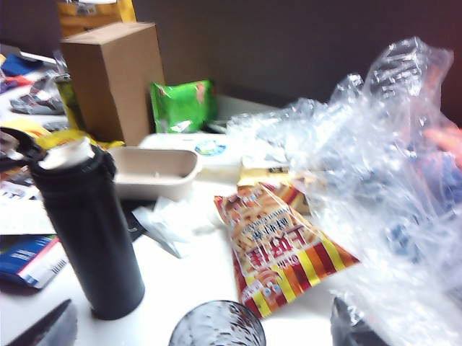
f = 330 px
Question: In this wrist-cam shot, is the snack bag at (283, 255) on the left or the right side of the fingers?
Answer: right

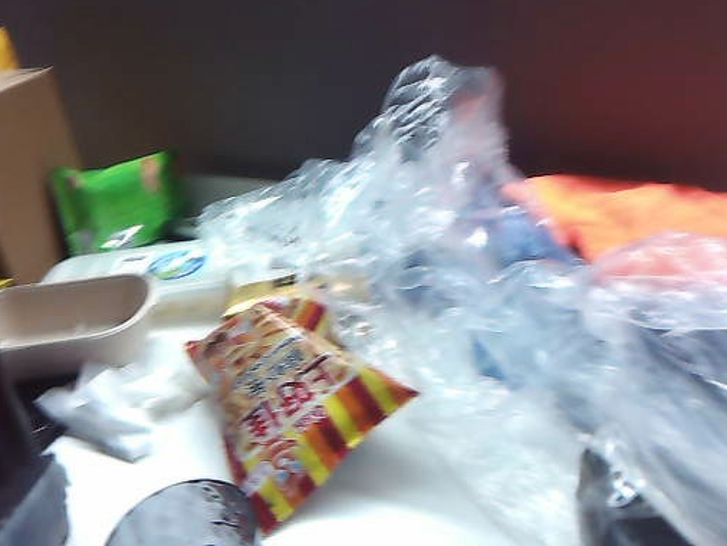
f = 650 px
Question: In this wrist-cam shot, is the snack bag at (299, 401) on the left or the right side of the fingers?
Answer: left

